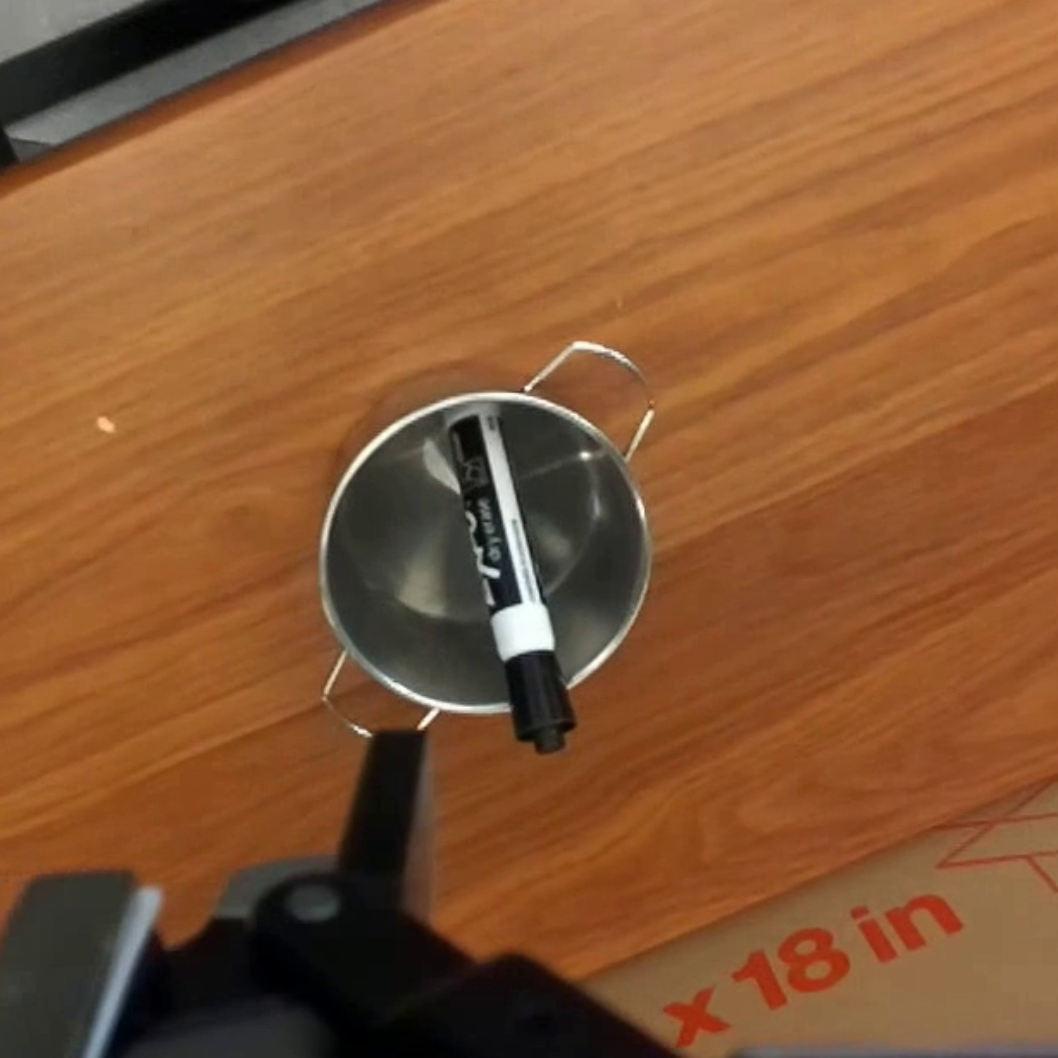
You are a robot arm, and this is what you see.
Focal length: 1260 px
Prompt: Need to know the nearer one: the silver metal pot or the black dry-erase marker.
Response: black dry-erase marker

